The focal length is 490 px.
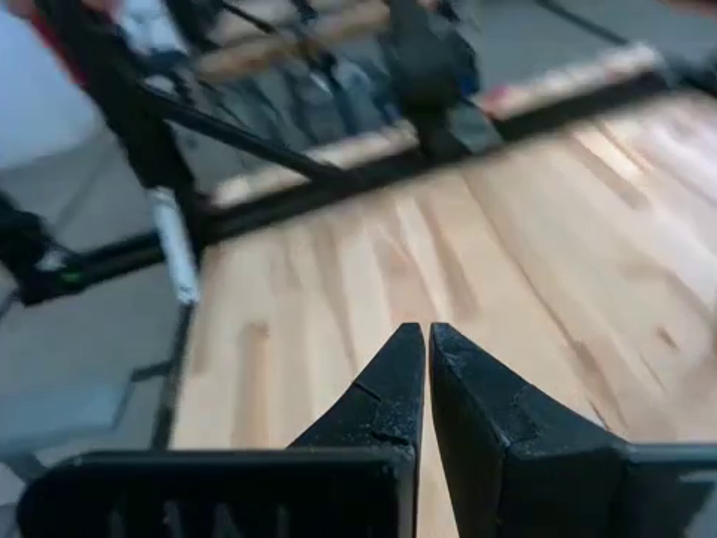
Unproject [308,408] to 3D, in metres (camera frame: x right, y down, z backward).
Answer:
(-0.045, 0.129, -0.452)

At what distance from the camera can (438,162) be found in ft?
2.296

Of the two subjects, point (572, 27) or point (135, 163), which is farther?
point (572, 27)

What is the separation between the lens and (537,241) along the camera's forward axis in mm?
528

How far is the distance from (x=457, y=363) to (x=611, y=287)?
0.429 m

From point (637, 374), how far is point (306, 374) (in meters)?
0.295

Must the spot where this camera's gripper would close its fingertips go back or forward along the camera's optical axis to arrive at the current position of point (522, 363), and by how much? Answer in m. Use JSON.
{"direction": "forward", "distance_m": 0.309}

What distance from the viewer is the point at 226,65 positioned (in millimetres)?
1617

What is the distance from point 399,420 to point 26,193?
179.12 inches

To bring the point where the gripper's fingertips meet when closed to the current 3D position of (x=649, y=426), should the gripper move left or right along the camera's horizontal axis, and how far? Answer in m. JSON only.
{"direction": "right", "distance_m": 0.198}

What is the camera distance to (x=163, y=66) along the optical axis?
1.779m

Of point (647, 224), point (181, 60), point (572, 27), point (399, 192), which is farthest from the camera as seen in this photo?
point (572, 27)

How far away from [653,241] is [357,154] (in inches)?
18.30

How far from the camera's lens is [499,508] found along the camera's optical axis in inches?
2.45

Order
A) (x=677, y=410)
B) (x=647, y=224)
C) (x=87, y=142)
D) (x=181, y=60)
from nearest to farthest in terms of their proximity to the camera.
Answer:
(x=677, y=410) → (x=647, y=224) → (x=181, y=60) → (x=87, y=142)

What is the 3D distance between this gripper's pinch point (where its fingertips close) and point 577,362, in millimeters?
344

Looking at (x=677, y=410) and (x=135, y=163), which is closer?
(x=677, y=410)

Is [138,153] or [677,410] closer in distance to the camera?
[677,410]

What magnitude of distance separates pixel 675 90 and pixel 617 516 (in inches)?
32.31

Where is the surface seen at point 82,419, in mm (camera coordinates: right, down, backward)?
(-338, 185, -614)

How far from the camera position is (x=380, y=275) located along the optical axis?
56.3cm

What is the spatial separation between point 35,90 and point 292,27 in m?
3.286

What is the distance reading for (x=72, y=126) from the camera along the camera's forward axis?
414.8 cm

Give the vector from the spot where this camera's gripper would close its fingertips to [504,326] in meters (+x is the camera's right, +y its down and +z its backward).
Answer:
(0.122, 0.036, -0.346)

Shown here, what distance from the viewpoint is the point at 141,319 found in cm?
67.7

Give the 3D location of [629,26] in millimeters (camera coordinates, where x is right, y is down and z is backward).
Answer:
(1857, -1660, -3200)

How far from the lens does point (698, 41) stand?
2.772 metres
